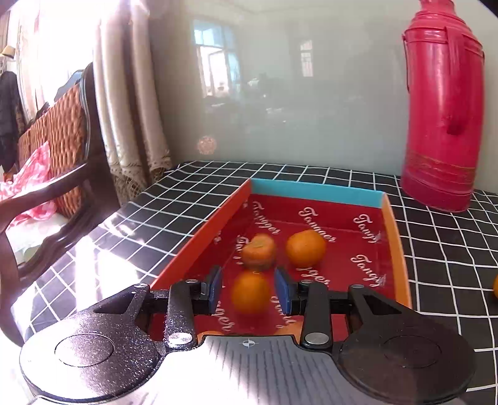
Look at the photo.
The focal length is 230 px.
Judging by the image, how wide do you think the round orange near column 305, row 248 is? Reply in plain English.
My estimate is 38 mm.
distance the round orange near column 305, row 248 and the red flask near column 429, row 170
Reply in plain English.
Roughly 253 mm.
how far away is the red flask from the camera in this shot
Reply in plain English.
That's 271 mm.
